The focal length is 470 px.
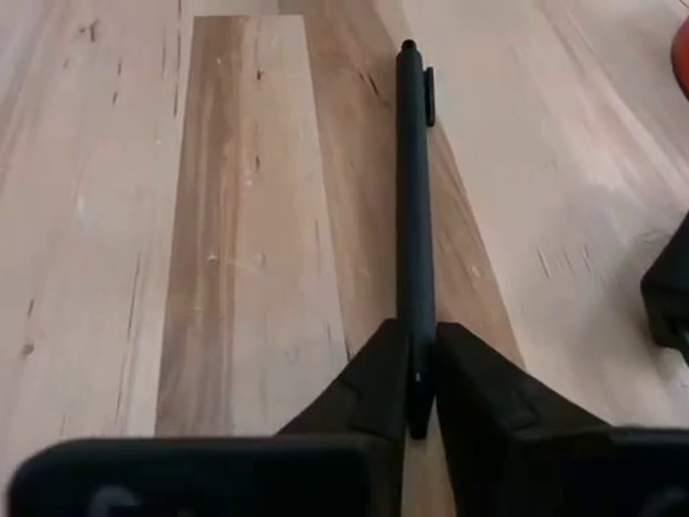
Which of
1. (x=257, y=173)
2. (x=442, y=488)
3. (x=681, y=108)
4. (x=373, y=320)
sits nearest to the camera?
(x=442, y=488)

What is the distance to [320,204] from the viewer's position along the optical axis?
140 millimetres

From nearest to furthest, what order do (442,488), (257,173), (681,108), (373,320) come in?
(442,488), (373,320), (257,173), (681,108)

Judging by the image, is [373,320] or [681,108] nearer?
[373,320]

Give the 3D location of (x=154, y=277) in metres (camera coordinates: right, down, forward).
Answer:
(-0.050, 0.005, 0.127)

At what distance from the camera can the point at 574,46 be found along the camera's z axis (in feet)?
0.610

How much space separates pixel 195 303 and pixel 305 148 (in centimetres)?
6.1

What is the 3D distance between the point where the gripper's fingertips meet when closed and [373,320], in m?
0.017

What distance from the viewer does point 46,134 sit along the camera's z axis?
6.00 inches

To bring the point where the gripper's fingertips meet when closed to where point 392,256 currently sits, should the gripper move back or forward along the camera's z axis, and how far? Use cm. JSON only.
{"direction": "forward", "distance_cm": 2.3}

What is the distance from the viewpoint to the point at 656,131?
161 millimetres

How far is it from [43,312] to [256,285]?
0.171 ft

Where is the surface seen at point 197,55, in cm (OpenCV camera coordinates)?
(-5.4, -7.5, 17.5)

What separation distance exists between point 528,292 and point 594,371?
1.03 inches

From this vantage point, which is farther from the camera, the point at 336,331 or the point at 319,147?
the point at 319,147

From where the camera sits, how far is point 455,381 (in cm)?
7.7

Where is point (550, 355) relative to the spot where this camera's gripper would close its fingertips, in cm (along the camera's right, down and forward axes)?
(3.5, 0.7, 0.9)

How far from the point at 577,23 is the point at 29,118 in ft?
0.701

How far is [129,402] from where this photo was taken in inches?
4.32

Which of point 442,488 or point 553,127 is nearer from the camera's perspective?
point 442,488

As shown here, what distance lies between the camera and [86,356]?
0.115m

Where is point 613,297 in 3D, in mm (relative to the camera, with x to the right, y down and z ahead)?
(76, 11, 126)

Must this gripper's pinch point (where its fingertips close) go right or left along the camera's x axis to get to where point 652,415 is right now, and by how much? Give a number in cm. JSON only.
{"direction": "right", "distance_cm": 5.8}

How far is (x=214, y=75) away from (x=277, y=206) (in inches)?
2.52

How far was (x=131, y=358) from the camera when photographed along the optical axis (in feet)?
0.378

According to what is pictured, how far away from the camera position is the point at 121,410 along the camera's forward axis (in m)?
0.109

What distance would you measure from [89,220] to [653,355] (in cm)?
15.8
